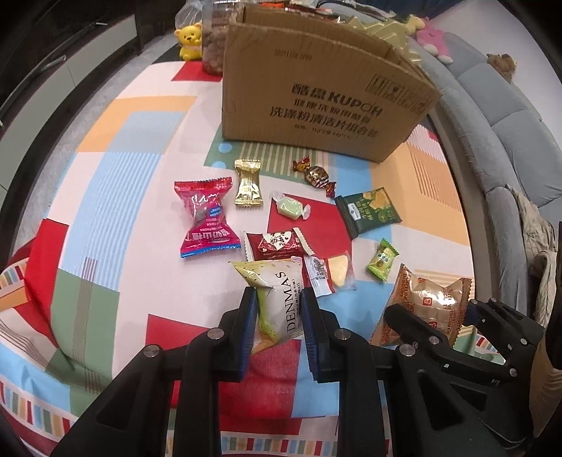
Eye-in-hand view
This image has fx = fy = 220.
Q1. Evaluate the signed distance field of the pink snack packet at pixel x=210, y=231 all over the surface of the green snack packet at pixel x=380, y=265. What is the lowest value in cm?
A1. 13.8

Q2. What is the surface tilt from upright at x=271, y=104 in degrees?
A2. 3

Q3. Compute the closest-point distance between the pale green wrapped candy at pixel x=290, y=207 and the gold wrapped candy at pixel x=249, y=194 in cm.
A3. 1.3

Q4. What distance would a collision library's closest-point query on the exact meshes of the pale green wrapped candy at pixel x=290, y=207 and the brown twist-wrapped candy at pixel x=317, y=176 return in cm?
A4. 2.6

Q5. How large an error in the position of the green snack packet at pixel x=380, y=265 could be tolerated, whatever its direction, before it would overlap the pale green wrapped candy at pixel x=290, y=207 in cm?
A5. 8.6

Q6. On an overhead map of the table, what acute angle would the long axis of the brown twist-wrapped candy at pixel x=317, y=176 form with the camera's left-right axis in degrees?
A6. 39

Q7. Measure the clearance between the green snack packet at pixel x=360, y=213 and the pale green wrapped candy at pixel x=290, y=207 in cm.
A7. 3.6

